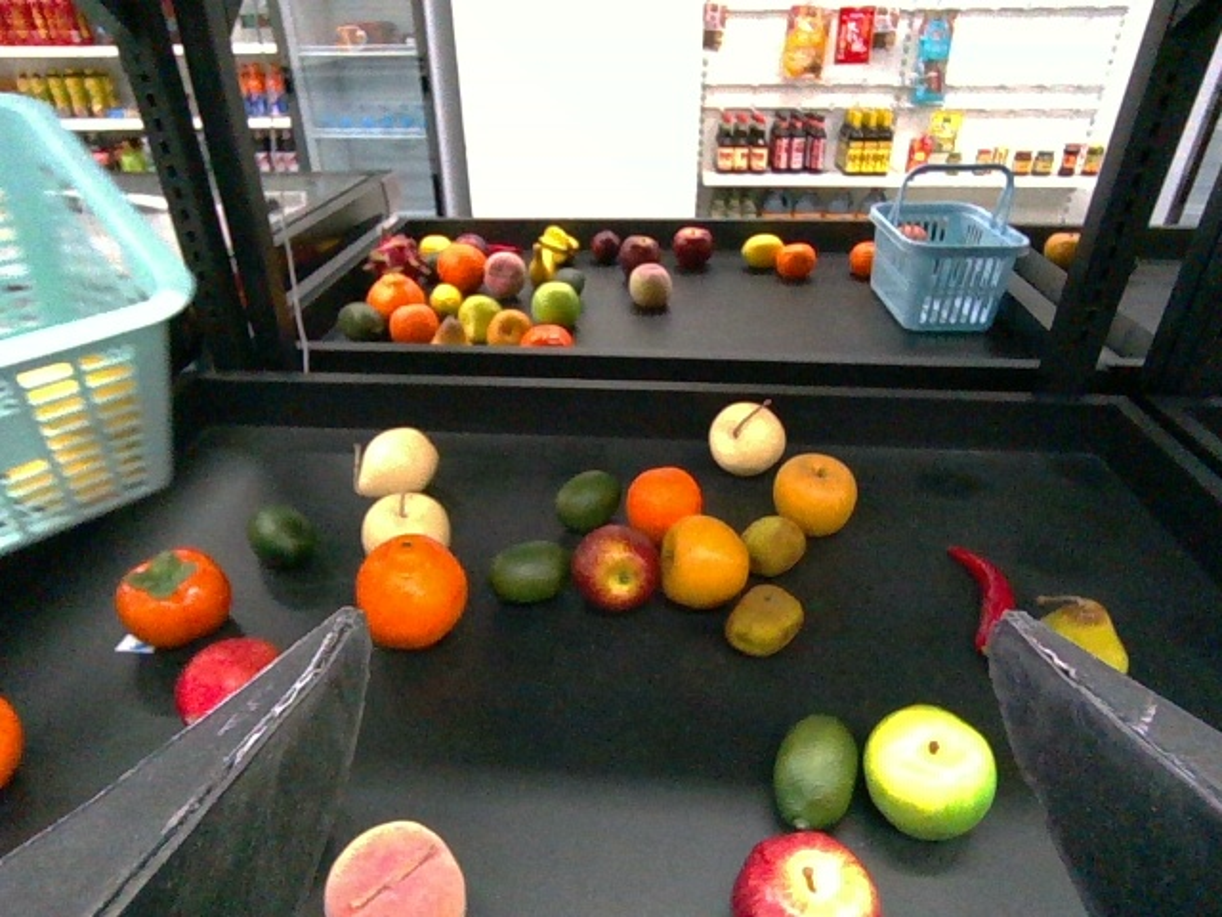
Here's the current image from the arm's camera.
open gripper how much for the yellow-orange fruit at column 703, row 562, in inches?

Roughly 3.3 inches

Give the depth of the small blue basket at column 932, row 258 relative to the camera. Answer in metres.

Roughly 1.360 metres

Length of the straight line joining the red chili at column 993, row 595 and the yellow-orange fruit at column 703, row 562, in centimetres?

Roughly 27.8 centimetres

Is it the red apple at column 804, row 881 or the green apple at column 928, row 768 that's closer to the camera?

The red apple

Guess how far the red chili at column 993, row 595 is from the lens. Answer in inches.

Roughly 28.0 inches

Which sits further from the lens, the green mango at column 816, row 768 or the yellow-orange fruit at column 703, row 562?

The yellow-orange fruit

